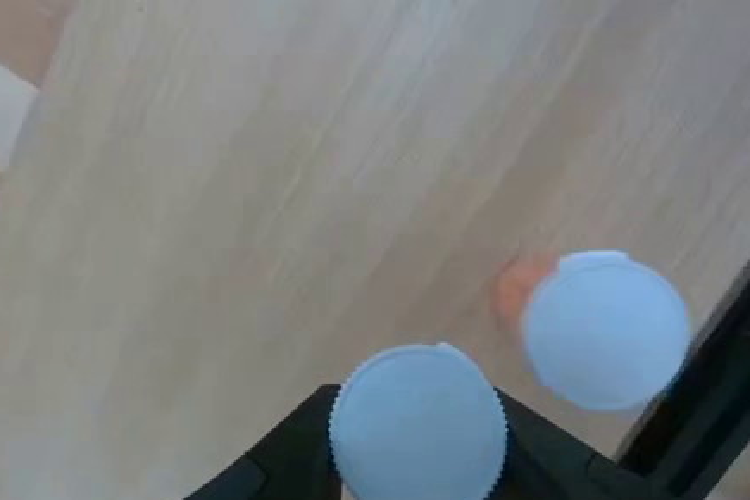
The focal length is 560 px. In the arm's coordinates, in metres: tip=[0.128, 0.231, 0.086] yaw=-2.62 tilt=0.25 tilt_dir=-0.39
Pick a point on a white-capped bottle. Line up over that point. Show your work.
White-capped bottle: pixel (418, 430)
Spot straight below the gripper: (400, 410)
Offset right in the image: about 0.004 m
Offset up in the image: about 0.007 m (measured parallel to the ground, though from here the point appears below the landing spot)
Image right, in the arm's axes = (cos(yaw), sin(yaw)) = (cos(-2.62), sin(-2.62)) = (-0.867, -0.498)
Image up, in the arm's axes = (-sin(yaw), cos(yaw)) = (0.498, -0.867)
Move = offset right * image right + offset up * image up = 0.004 * (-0.867, -0.498) + 0.007 * (0.498, -0.867) = (0.000, -0.008) m
New position = tip + move = (0.128, 0.231) + (0.000, -0.008) = (0.128, 0.223) m
Length of the move = sqrt(0.000^2 + (-0.008)^2) = 0.008 m
Lined up before moving (within 0.02 m)? 0.008 < 0.02, so yes
